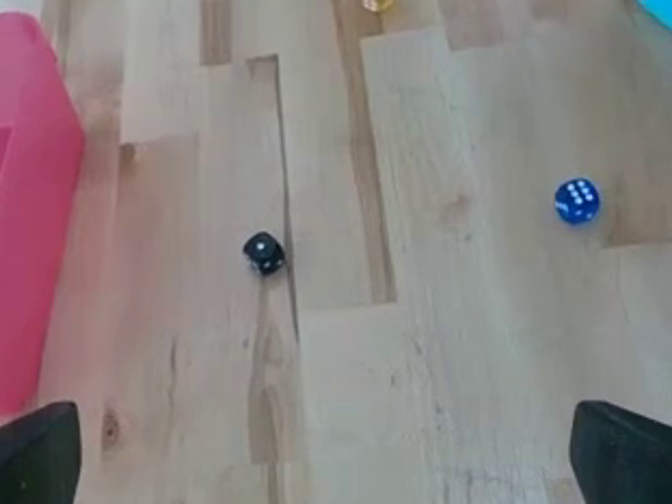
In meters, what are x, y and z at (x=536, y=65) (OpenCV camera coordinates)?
(0.096, -0.090, 0.359)

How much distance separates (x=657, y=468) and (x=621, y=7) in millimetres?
334

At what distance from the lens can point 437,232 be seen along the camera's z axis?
31.8 cm

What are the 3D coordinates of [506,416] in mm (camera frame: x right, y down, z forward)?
(65, 64, 274)

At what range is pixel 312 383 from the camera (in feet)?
0.946

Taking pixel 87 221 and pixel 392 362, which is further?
pixel 87 221

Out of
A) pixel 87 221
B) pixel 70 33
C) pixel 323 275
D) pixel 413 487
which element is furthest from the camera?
pixel 70 33

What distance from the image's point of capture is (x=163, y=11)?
1.350 feet

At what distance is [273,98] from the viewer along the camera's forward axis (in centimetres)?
36.8

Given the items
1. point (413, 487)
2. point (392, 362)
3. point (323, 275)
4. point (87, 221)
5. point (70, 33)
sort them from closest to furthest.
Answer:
point (413, 487) → point (392, 362) → point (323, 275) → point (87, 221) → point (70, 33)

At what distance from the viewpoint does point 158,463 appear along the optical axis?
0.277 metres

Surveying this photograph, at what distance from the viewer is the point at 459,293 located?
0.991ft

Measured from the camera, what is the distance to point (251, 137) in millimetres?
357

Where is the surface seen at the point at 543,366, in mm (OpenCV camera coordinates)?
(81, 46, 283)

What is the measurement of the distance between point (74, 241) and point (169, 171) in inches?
2.31

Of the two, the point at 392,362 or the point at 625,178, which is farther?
the point at 625,178

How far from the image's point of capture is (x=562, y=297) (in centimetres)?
29.7

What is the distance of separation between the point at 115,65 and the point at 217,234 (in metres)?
0.135

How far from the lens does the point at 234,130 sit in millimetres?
361

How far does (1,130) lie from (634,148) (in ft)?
1.057

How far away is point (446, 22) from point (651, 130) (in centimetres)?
11.6

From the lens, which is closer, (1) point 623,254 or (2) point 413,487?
(2) point 413,487

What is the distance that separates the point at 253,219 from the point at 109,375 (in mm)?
98
